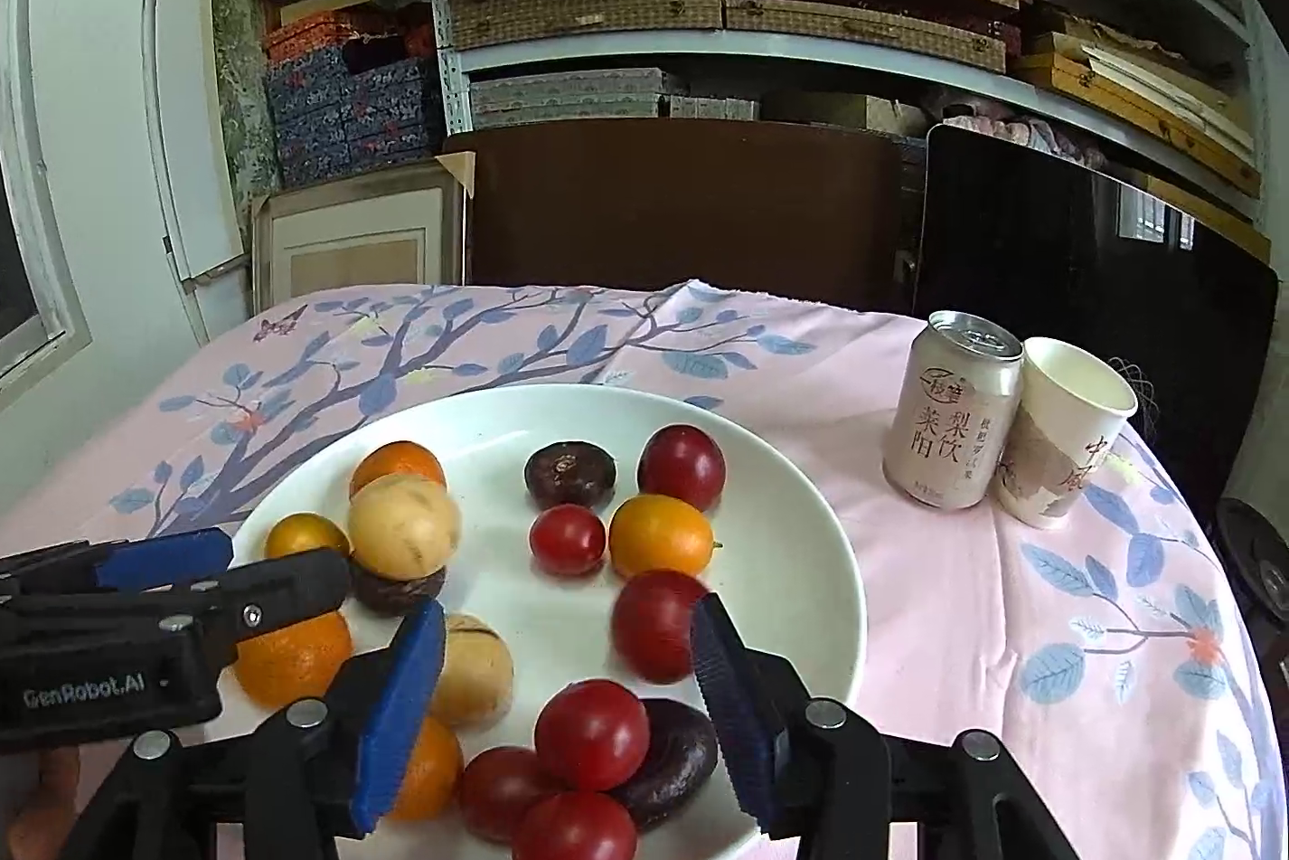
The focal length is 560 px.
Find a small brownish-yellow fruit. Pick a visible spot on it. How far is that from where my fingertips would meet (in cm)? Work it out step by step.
Where the fingertips would meet: at (574, 619), depth ≈ 12.9 cm
Small brownish-yellow fruit: at (402, 520), depth ≈ 19.1 cm
Ahead = object depth - fingertip depth = 19.1 - 12.9 = 6.2 cm
Right of the fingertips ≈ -6.0 cm
Down from the fingertips ≈ -1.7 cm
Straight-line distance = sqrt(ahead^2 + right^2 + down^2) = sqrt(6.2^2 + (-6.0)^2 + (-1.7)^2) = 8.8 cm
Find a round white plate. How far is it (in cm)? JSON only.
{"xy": [784, 569], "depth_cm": 20.5}
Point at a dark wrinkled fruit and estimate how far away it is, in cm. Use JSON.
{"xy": [679, 760], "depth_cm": 13.7}
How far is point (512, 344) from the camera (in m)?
0.413
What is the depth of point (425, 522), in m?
0.194
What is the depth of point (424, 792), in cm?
13.2
